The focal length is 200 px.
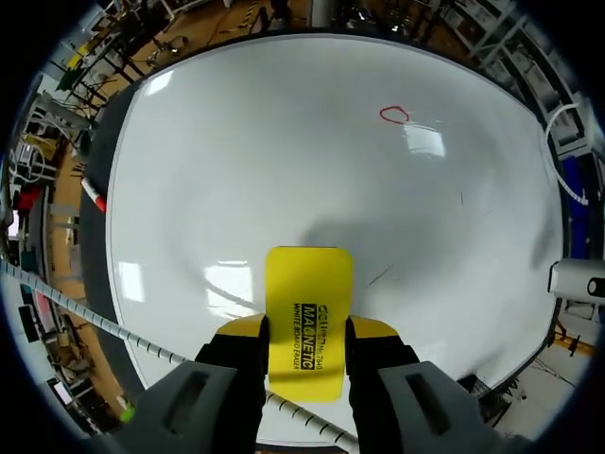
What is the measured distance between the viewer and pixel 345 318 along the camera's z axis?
10.4cm

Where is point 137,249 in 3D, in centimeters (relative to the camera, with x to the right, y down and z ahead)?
(-20.1, 2.1, 17.2)

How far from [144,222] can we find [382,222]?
0.253 metres

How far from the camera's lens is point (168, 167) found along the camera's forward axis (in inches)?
6.82

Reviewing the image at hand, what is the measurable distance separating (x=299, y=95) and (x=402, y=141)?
11.4cm

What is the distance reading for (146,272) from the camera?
0.171 meters

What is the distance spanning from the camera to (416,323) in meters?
0.161

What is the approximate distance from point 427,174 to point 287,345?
0.620 feet

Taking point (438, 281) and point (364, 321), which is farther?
point (438, 281)

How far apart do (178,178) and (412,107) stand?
26.5 cm

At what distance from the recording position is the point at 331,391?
9.9 cm

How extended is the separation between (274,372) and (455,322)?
7.65 inches

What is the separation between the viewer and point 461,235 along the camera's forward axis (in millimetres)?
162

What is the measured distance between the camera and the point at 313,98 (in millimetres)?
170

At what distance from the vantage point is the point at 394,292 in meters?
0.163

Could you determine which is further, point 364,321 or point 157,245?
point 157,245

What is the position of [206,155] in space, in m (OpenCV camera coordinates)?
(-0.101, -0.076, 0.172)

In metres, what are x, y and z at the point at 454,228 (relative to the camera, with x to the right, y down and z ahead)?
(0.149, -0.003, 0.163)

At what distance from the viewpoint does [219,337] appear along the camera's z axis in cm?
8.0

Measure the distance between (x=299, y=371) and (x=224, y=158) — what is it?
7.35 inches
